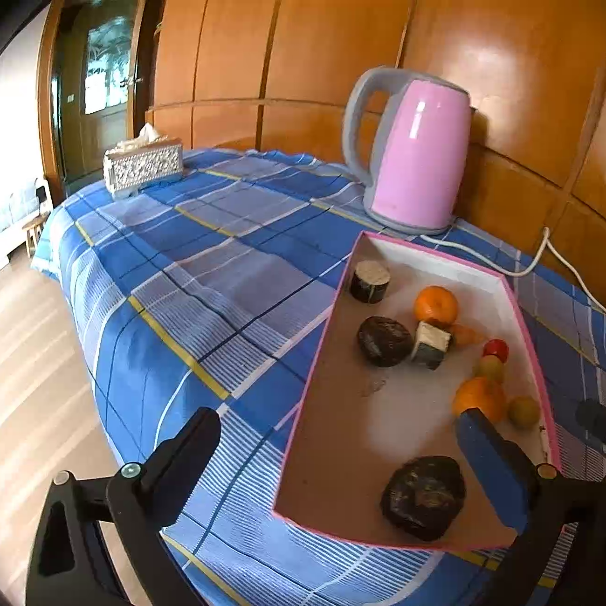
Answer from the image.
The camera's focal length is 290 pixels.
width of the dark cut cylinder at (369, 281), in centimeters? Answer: 3.4
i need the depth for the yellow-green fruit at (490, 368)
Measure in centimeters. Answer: 21.1
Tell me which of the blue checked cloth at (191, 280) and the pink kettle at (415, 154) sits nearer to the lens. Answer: blue checked cloth
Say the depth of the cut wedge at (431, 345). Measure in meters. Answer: 0.207
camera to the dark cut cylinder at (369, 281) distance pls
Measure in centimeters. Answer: 25.6
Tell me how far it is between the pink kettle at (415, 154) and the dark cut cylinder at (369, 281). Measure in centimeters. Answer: 21.7
